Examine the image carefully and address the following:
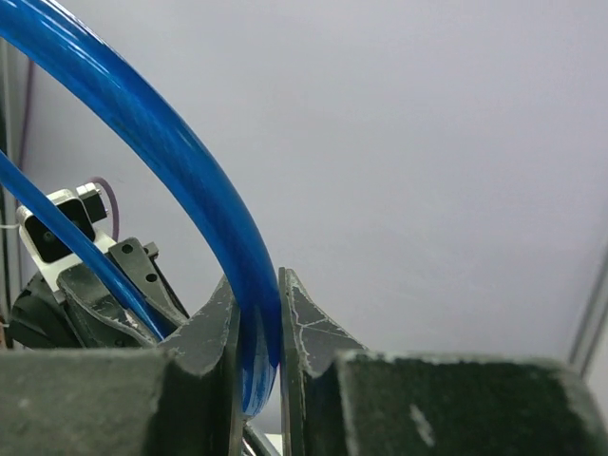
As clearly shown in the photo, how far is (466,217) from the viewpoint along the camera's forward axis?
71.6 centimetres

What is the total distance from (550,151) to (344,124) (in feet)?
1.12

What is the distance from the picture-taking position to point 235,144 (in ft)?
2.09

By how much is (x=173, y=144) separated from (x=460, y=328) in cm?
78.4

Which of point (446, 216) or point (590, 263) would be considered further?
point (590, 263)

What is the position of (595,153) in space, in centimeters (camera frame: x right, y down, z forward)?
(47.3, -12.2, 71.0)

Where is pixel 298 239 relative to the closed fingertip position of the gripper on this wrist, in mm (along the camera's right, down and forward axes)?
(5, 3, 543)

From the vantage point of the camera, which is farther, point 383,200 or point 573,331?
point 573,331

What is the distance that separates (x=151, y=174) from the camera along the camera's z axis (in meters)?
0.63

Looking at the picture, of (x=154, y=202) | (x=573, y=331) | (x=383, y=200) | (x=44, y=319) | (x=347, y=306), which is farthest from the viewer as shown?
(x=573, y=331)

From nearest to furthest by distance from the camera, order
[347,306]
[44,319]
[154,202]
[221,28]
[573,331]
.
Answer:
[44,319], [221,28], [154,202], [347,306], [573,331]

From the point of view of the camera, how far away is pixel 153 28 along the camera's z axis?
0.58 meters

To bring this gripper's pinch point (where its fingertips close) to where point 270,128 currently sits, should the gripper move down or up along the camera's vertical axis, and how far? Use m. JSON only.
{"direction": "up", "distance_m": 0.171}

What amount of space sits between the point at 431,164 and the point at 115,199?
512mm

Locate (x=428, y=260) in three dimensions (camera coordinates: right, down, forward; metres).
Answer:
(0.214, 0.057, 0.731)

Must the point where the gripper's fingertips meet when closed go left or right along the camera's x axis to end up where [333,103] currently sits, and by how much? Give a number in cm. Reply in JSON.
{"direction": "right", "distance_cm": 6.0}

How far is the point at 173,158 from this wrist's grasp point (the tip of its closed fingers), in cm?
7.1

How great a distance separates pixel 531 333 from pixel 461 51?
522mm

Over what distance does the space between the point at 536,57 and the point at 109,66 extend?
73.2 centimetres

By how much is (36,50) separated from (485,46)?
694mm

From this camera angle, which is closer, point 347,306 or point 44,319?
point 44,319

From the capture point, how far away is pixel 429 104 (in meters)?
0.66

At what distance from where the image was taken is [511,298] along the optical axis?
77.0 cm

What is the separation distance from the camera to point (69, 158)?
1.994ft

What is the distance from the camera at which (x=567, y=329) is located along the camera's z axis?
2.632 feet

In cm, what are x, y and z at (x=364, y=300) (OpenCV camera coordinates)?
(10.5, 12.8, 73.7)

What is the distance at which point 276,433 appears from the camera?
0.76m
